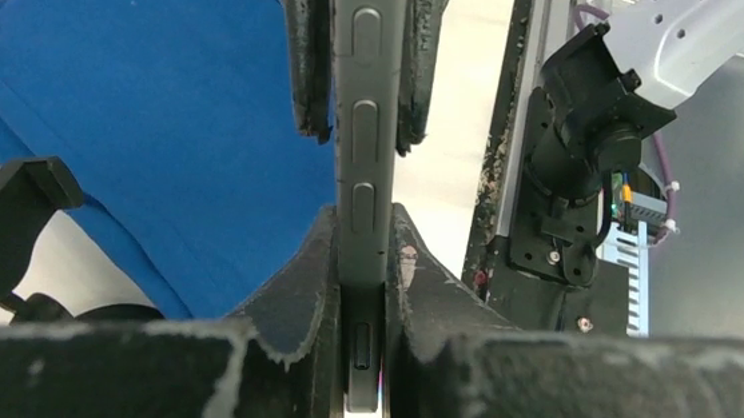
- jaw tips to the blue cloth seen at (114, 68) forward along the tool axis: 266 millimeters
- gripper lateral delta to the blue cloth: 208 millimeters to the left
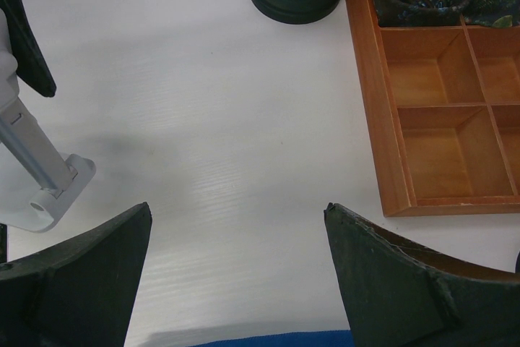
- jaw tips to the wooden compartment tray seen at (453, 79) forward along the tool axis: 191 millimeters
- gripper lateral delta to the wooden compartment tray: 217 millimeters to the right
